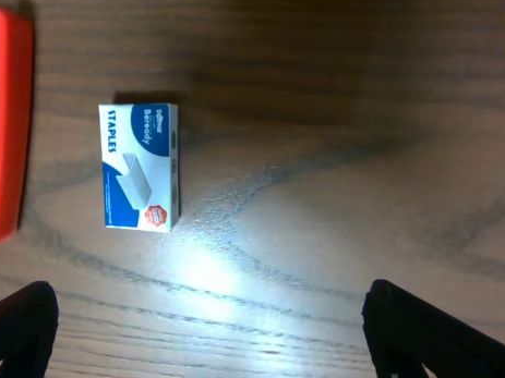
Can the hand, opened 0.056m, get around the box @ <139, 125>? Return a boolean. True
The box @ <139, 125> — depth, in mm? Roughly 140mm.
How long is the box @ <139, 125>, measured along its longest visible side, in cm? Roughly 5cm at its longest.
